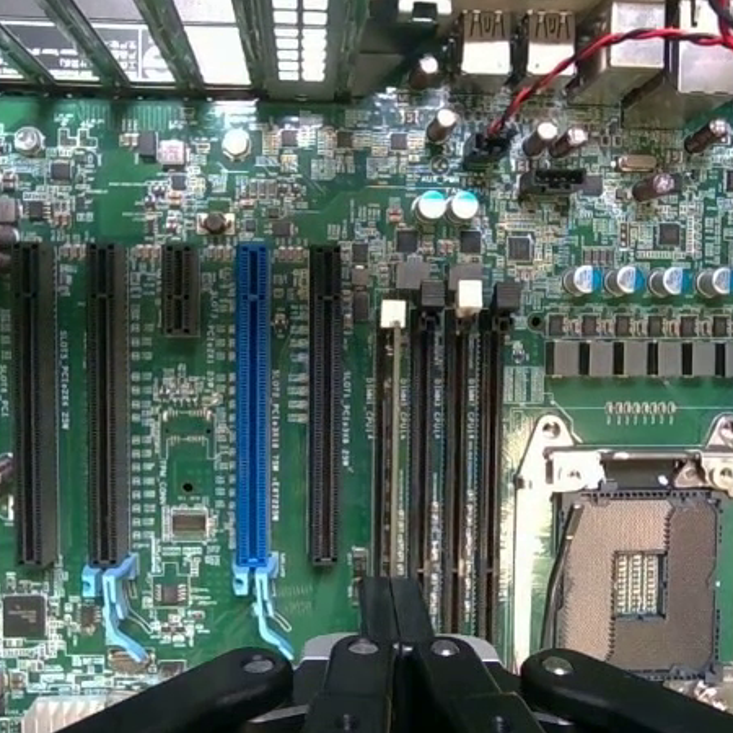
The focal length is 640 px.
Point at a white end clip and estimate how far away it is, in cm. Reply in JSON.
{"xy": [393, 311], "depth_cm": 17.1}
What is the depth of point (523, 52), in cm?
17.6
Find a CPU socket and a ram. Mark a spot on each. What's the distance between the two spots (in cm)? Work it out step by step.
CPU socket: at (645, 570), depth ≈ 19.6 cm
Ram: at (386, 447), depth ≈ 19.1 cm
Difference across the image ≈ 9.0 cm
Depth difference = 19.6 - 19.1 = 0.5 cm
Straight-line distance = sqrt(difference across the image^2 + depth difference^2) = sqrt(9.0^2 + 0.5^2) = 9.0 cm
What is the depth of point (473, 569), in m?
0.19
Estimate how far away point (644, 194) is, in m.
0.19
